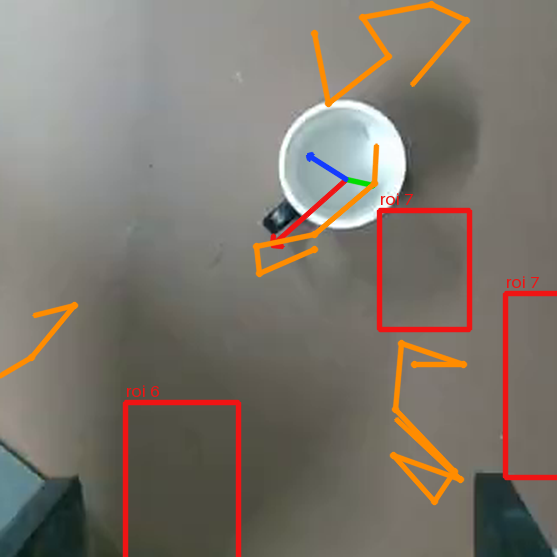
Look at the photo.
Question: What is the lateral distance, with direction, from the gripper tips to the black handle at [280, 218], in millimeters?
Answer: Probably 25 mm left.

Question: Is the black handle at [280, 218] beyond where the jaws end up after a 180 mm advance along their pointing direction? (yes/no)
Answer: yes

